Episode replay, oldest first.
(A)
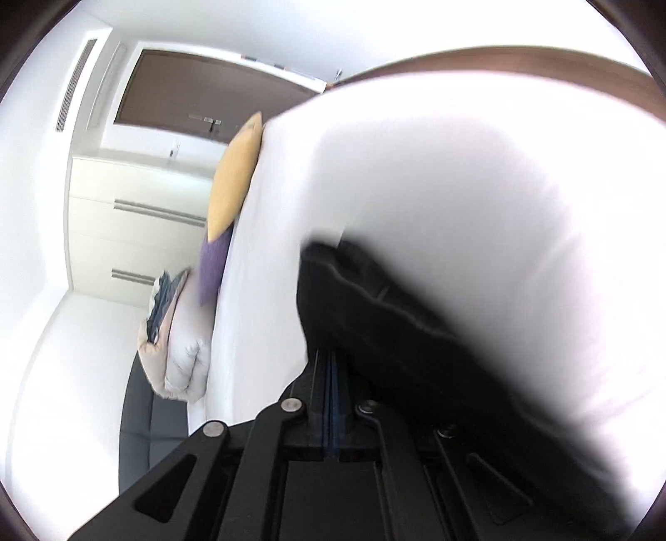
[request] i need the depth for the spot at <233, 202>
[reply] 0.95 m
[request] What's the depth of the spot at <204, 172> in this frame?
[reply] 2.60 m
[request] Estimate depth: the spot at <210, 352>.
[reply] 1.22 m
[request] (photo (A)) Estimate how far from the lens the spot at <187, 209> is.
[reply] 2.68 m
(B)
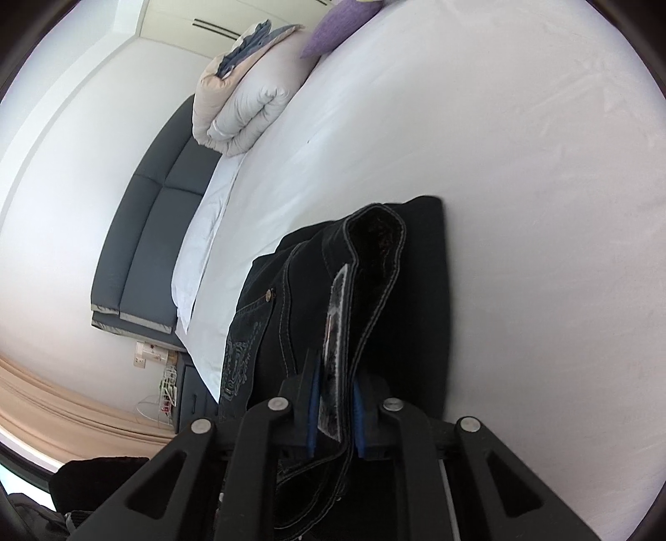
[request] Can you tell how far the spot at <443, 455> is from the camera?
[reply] 0.06 m
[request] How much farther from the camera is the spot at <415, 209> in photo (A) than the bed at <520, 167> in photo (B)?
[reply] 0.05 m
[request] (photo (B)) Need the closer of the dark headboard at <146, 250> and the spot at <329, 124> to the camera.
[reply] the spot at <329, 124>
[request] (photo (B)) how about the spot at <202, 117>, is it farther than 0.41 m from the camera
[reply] yes
